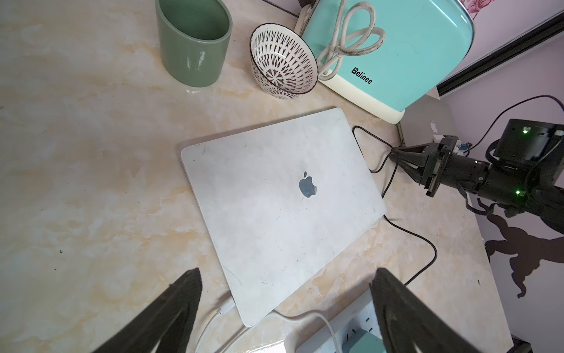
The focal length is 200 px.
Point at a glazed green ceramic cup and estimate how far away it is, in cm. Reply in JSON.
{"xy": [194, 23], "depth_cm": 26.2}
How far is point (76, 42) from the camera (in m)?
0.225
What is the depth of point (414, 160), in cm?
38.4
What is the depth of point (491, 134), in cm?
60.4
